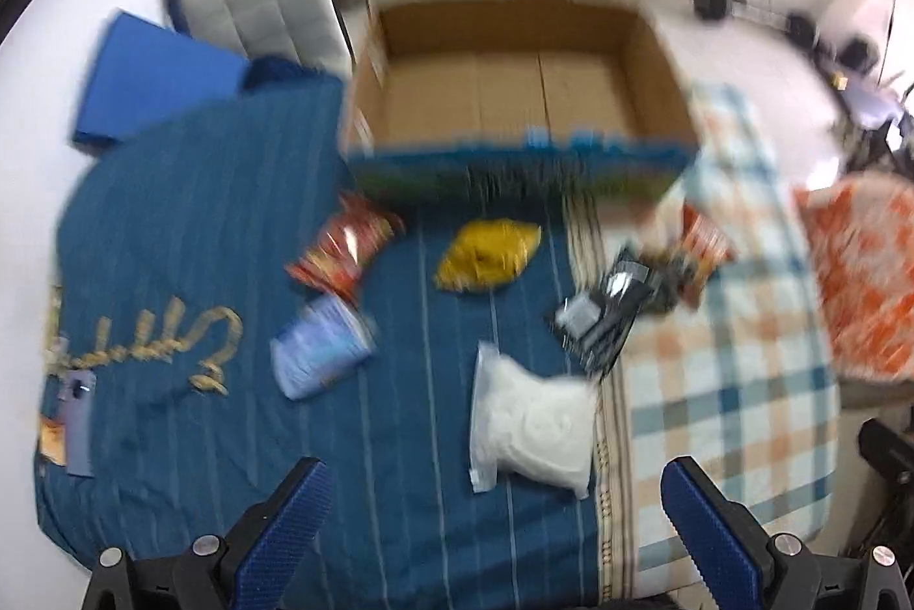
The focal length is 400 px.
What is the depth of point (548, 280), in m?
0.374
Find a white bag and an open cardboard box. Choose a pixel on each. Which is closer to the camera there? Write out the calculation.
White bag: pixel (532, 428), depth: about 33.6 cm
Open cardboard box: pixel (520, 89), depth: about 39.4 cm
Comparison: 33.6 < 39.4
Closer: white bag
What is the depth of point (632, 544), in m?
0.339
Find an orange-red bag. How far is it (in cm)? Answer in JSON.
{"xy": [704, 241], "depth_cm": 37.1}
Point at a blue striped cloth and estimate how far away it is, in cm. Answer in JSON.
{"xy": [166, 264], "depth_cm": 35.2}
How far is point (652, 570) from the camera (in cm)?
33.4
